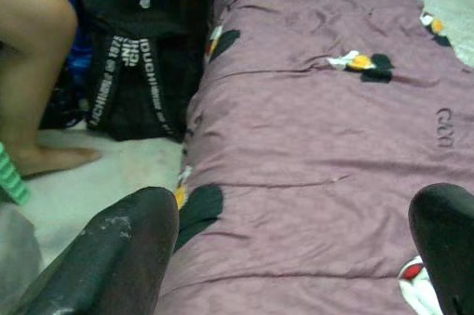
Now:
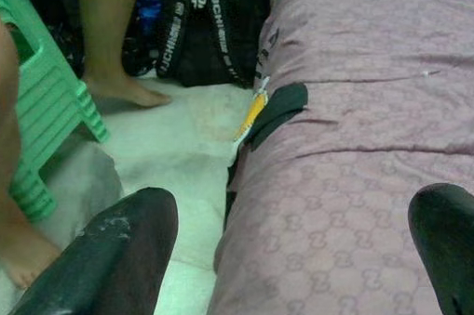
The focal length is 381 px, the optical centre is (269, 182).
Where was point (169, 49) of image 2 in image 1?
[100, 105]
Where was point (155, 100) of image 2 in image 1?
[81, 160]
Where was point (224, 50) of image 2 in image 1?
[158, 107]
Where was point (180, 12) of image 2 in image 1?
[111, 69]
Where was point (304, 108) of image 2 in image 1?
[219, 217]
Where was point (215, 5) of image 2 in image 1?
[148, 63]
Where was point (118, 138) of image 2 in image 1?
[40, 200]
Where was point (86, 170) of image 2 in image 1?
[0, 237]
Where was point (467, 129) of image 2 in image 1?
[368, 248]
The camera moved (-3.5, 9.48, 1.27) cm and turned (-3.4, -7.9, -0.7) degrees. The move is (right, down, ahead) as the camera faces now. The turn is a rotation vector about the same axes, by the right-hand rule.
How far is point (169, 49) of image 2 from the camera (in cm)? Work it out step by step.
Same point in image 1: (100, 105)
Lens distortion: small
With the camera's turn undone = (100, 105) rotated by (3.4, 7.9, 0.7) degrees = (159, 84)
Parallax in y = 84 - 49 = 35 px
Pixels from centre = 84 - 182 = -98 px
Depth = (focal length * move down - pixels from centre * move ahead) / parallax = (381 * 9.48 - (-98) * 1.27) / 35 = (3611.88 - (-124.46)) / 35 = 3736.34 / 35 = 106.8 cm
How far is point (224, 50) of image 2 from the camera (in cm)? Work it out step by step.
Same point in image 1: (158, 107)
Lens distortion: small
With the camera's turn undone = (158, 107) rotated by (3.4, 7.9, 0.7) degrees = (213, 85)
Parallax in y = 85 - 50 = 35 px
Pixels from centre = 85 - 182 = -97 px
Depth = (focal length * move down - pixels from centre * move ahead) / parallax = (381 * 9.48 - (-97) * 1.27) / 35 = (3611.88 - (-123.19)) / 35 = 3735.07 / 35 = 106.7 cm
